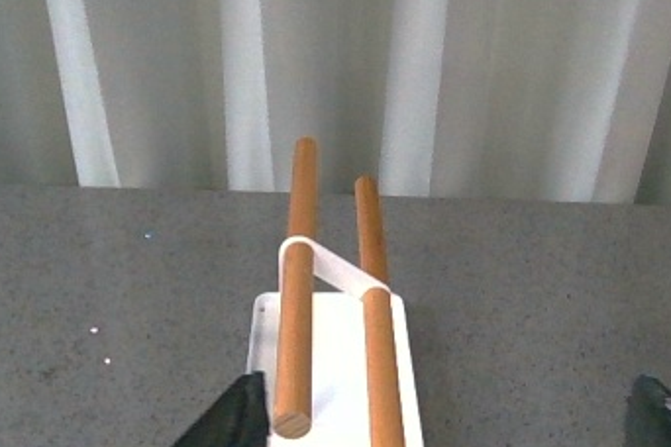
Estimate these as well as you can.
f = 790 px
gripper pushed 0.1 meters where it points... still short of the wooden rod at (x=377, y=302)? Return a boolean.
true
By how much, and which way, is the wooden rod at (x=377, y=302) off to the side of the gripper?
left by 0.003 meters
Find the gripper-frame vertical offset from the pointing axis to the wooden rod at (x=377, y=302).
down by 0.163 meters
